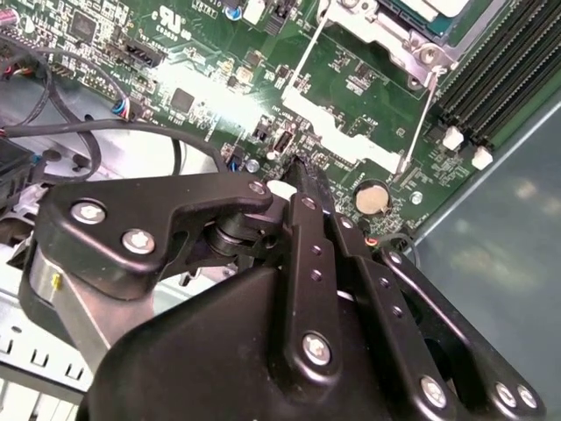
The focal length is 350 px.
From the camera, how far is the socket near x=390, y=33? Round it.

0.16m

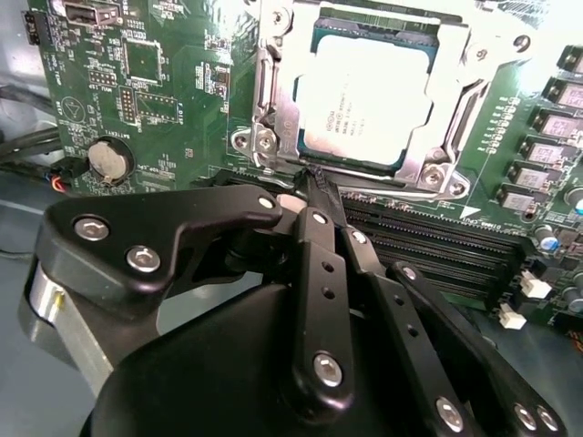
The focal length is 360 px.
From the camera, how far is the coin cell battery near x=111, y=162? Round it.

0.18m

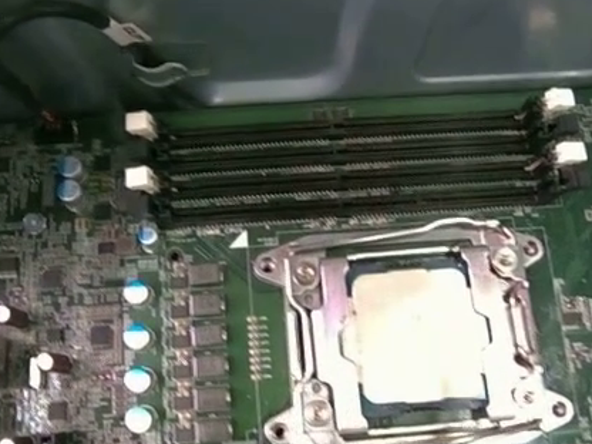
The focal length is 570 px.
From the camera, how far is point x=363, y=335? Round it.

0.19m

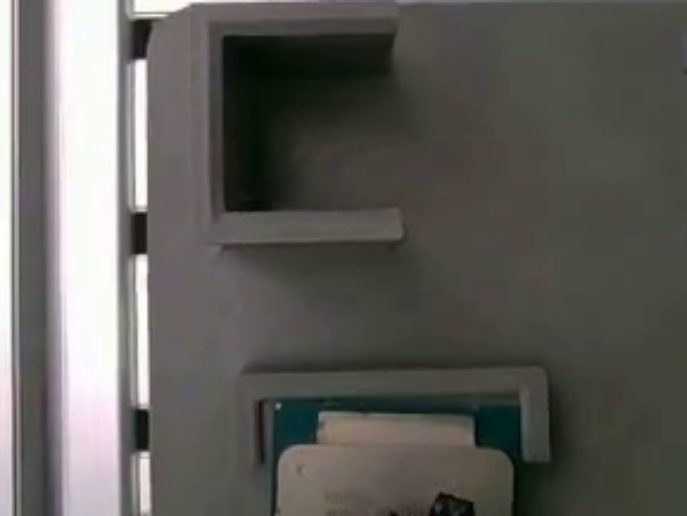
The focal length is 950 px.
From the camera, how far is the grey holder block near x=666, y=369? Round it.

0.19m

